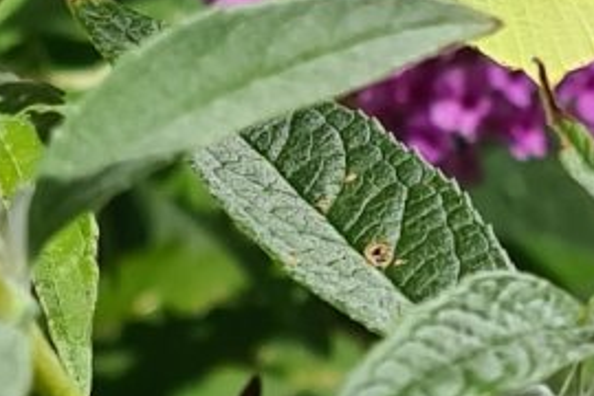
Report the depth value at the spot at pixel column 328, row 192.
35.7 centimeters
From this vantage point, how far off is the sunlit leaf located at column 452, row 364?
29.6 centimeters
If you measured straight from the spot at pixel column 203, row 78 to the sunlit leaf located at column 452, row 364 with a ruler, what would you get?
3.8 centimeters
